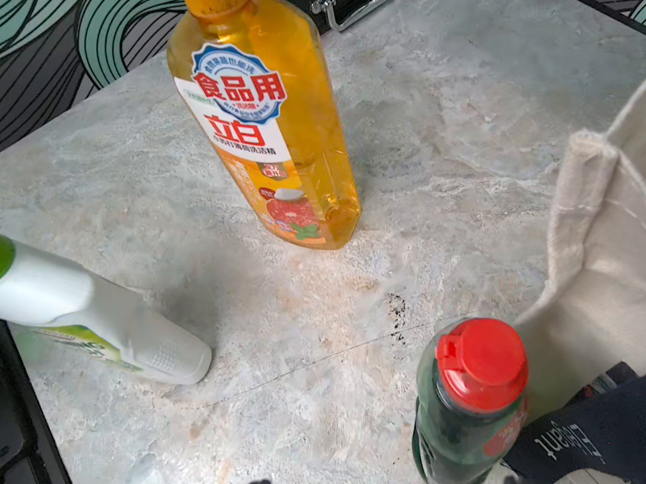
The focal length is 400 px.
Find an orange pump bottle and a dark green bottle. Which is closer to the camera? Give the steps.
Orange pump bottle: at (243, 52), depth ≈ 21.0 cm
Dark green bottle: at (474, 363), depth ≈ 13.2 cm
Depths: 13.2 < 21.0
Closer: dark green bottle
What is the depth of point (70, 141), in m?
0.48
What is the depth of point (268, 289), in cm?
37.7
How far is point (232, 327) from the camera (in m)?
0.36
